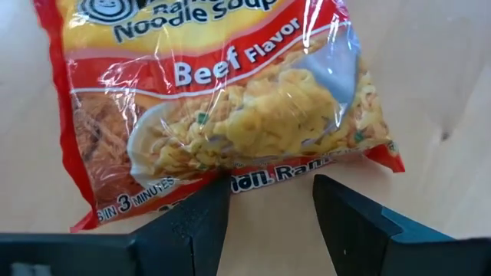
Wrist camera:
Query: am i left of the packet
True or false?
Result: false
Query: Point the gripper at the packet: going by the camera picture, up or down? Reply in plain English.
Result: The gripper, to aim squarely at the packet, must move in the image up.
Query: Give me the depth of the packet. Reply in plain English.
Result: The packet appears at a camera distance of 95 millimetres.
